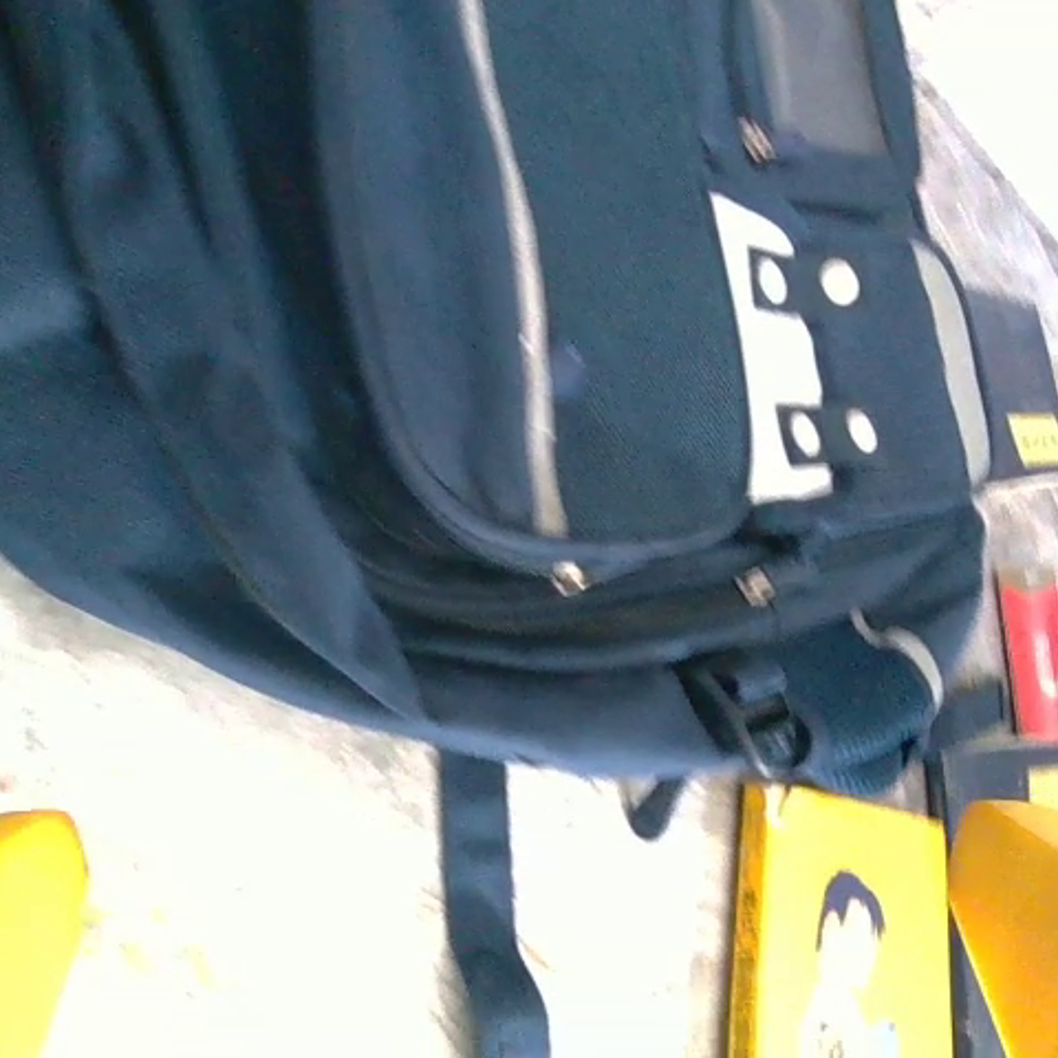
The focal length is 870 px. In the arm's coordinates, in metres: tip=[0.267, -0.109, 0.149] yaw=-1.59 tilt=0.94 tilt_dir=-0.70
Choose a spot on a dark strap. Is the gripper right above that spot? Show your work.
Dark strap: pixel (486, 926)
Going straight down, the gripper lands at: (119, 791)
Offset right in the picture ~ 0.107 m
Offset up in the picture ~ -0.042 m
Picture right, in the arm's axes = (cos(yaw), sin(yaw)) = (cos(-1.59), sin(-1.59)) = (-0.019, -1.000)
Picture up, in the arm's axes = (-sin(yaw), cos(yaw)) = (1.000, -0.019)
Move = offset right * picture right + offset up * picture up = 0.107 * (-0.019, -1.000) + (-0.042) * (1.000, -0.019) = (-0.044, -0.106) m
New position = tip + move = (0.267, -0.109) + (-0.044, -0.106) = (0.223, -0.215) m
Length of the move = sqrt((-0.044)**2 + (-0.106)**2) = 0.115 m
Lined up (within 0.02 m)? 0.115 >= 0.02, so no
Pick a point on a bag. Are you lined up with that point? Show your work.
Bag: pixel (444, 333)
Going straight down, the gripper lands at: (119, 791)
Offset right in the picture ~ 0.041 m
Offset up in the picture ~ 0.101 m
Picture right, in the arm's axes = (cos(yaw), sin(yaw)) = (cos(-1.59), sin(-1.59)) = (-0.019, -1.000)
Picture up, in the arm's axes = (-sin(yaw), cos(yaw)) = (1.000, -0.019)
Move = offset right * picture right + offset up * picture up = 0.041 * (-0.019, -1.000) + 0.101 * (1.000, -0.019) = (0.100, -0.043) m
New position = tip + move = (0.267, -0.109) + (0.100, -0.043) = (0.367, -0.152) m
Length of the move = sqrt(0.100**2 + (-0.043)**2) = 0.109 m
Lined up (within 0.02 m)? 0.109 >= 0.02, so no
